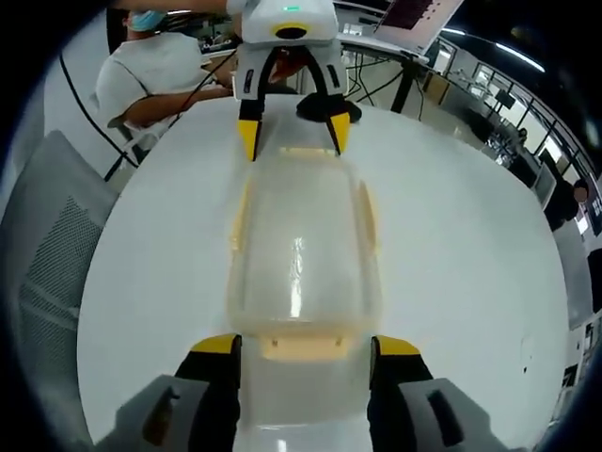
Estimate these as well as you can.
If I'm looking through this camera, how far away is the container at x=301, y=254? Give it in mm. The depth is 158 millimetres.
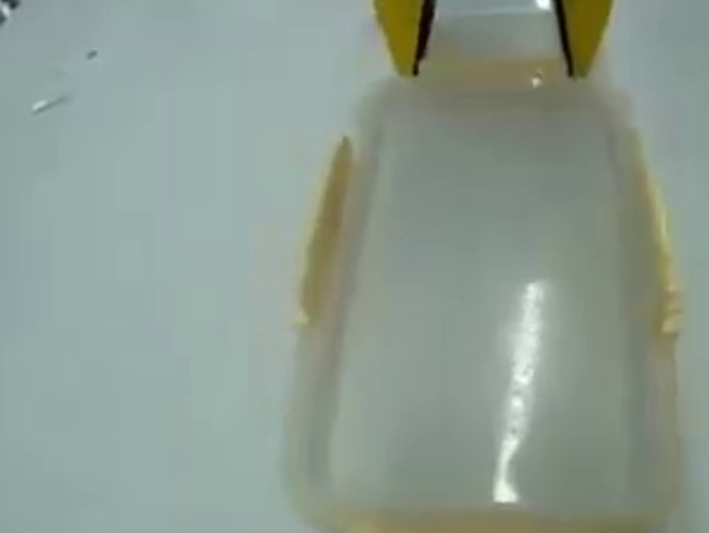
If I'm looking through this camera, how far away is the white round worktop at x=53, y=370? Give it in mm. The depth is 193 millimetres.
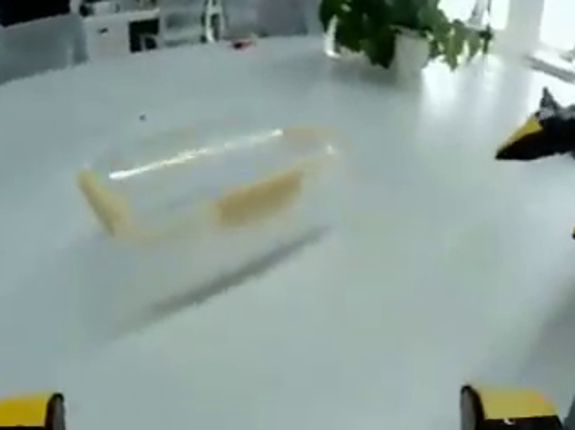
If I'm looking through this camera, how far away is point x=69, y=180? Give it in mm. The depth is 370 millimetres.
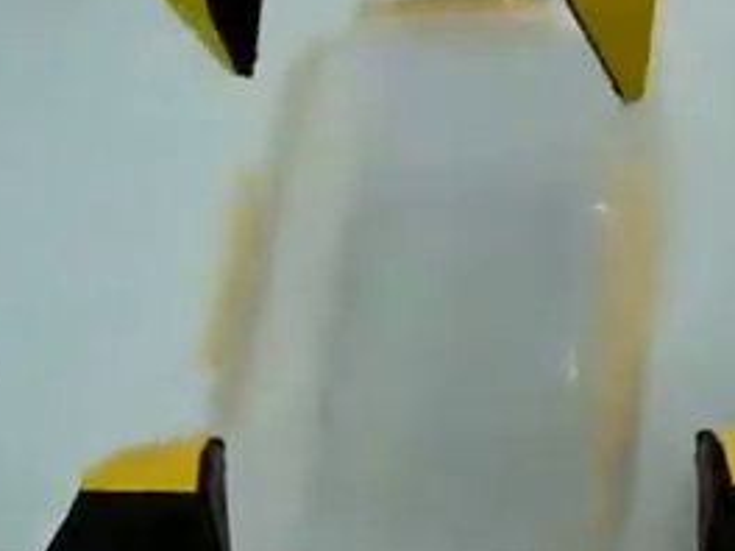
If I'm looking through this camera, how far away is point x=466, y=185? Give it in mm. The depth is 223 millimetres.
